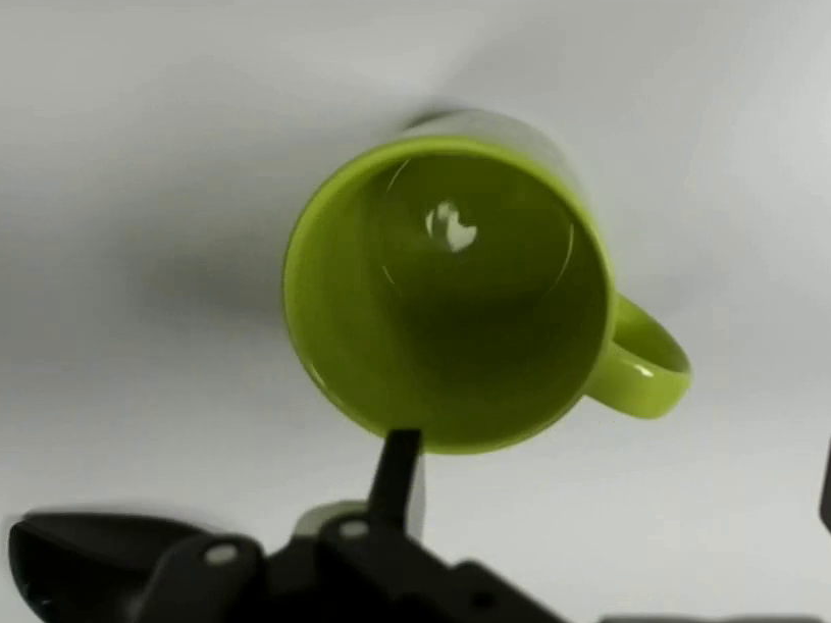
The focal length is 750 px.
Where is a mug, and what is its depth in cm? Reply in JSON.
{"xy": [464, 324], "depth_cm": 28.5}
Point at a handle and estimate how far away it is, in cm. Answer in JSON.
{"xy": [640, 382], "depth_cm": 21.1}
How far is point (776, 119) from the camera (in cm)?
25.4
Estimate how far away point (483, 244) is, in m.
0.278
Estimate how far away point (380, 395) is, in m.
0.216
